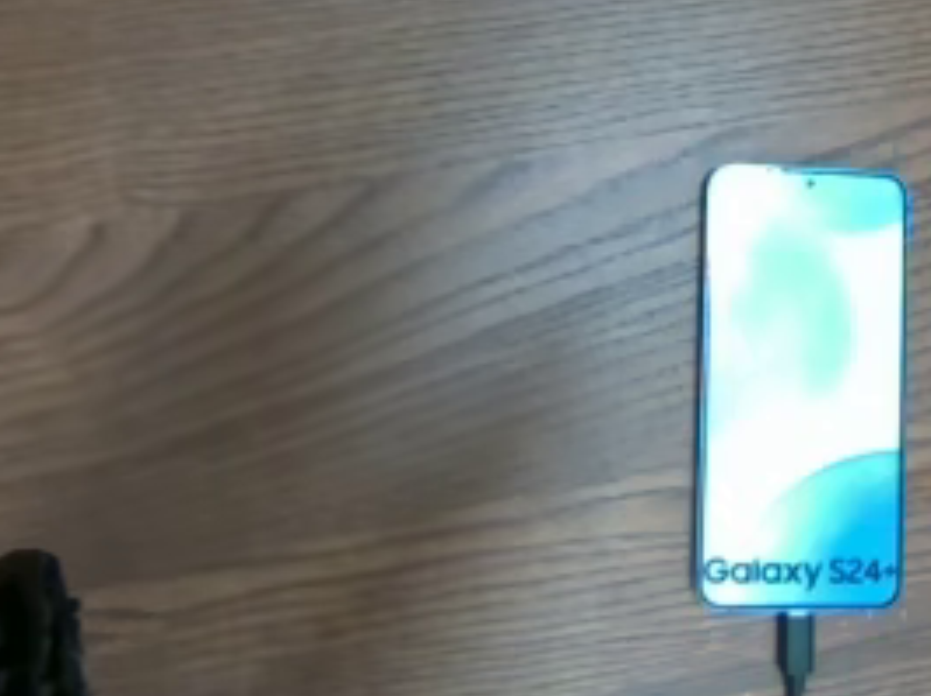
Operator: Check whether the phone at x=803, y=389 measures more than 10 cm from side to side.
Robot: No.
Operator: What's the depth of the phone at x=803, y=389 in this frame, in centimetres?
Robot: Approx. 41.1 cm.
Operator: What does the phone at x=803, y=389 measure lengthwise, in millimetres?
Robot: Approx. 157 mm.
